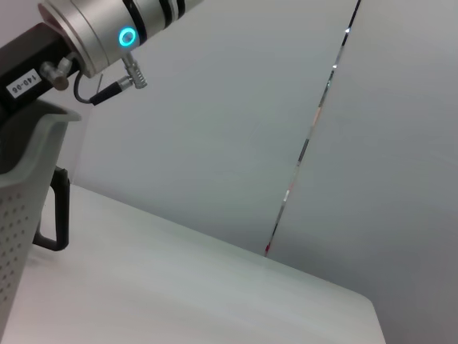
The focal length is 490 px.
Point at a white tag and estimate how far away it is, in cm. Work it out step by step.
Location: (30, 79)
Endpoints: (10, 92), (38, 74)
Span in pixels = sqrt((38 - 10)^2 + (92 - 74)^2) = 33 px
Real span: about 2.2 cm
Distance = focal length * real span / span in pixels = 490 * 2.2 / 33 = 32.7 cm
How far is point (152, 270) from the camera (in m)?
0.619
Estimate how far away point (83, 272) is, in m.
0.549
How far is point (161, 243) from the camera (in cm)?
73.1
